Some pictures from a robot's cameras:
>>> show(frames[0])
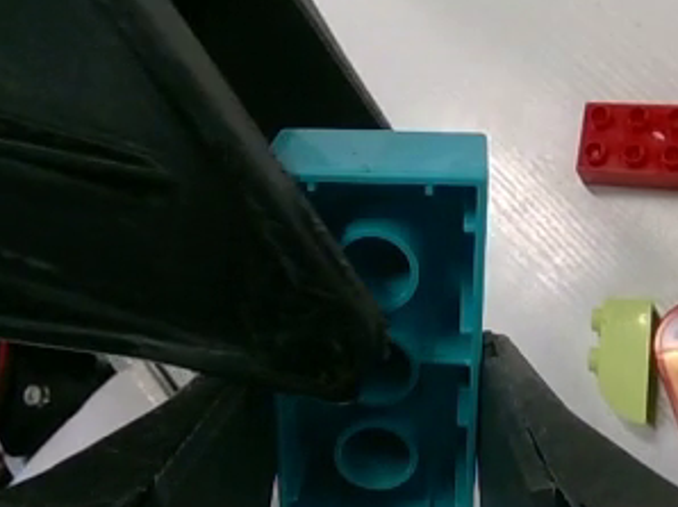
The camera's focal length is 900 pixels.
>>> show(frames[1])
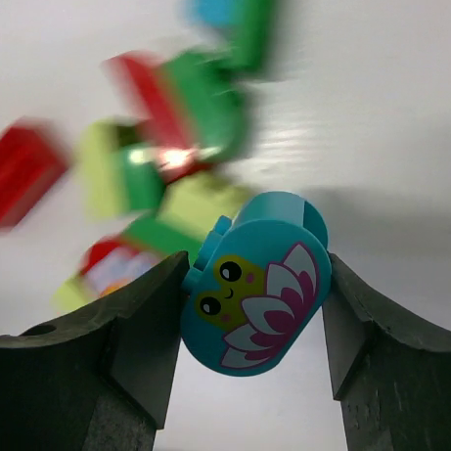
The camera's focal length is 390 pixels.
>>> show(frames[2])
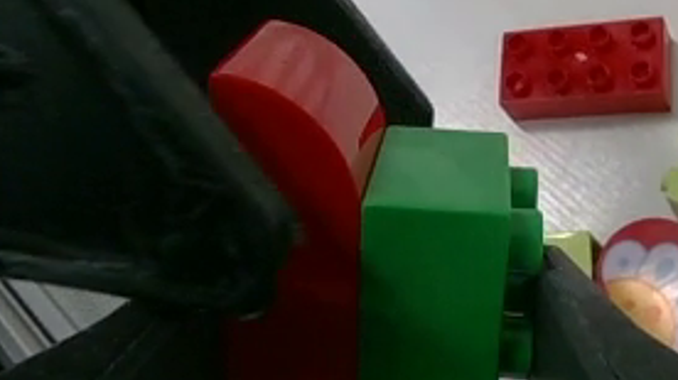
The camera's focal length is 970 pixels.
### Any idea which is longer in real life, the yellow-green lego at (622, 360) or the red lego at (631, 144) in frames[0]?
the red lego

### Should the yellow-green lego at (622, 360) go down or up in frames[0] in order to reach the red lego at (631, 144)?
up

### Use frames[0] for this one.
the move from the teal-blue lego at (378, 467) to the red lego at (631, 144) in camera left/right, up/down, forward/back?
right by 9.5 centimetres, then up by 7.3 centimetres, then forward by 23.3 centimetres

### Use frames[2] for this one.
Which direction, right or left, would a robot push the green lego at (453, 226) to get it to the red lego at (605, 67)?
right

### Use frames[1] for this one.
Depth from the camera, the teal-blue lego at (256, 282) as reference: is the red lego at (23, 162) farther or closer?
farther

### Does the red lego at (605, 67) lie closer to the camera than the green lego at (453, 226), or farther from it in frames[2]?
farther

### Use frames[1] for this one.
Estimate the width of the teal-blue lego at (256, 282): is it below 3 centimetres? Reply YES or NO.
NO

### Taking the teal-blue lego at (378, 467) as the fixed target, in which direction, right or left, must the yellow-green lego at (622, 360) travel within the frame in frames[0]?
left

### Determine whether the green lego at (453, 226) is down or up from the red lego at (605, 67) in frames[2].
down

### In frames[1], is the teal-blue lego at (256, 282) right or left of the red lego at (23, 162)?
right

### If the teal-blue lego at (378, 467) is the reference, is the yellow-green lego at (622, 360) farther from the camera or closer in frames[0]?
farther

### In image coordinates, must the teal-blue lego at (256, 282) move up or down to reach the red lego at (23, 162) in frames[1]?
up

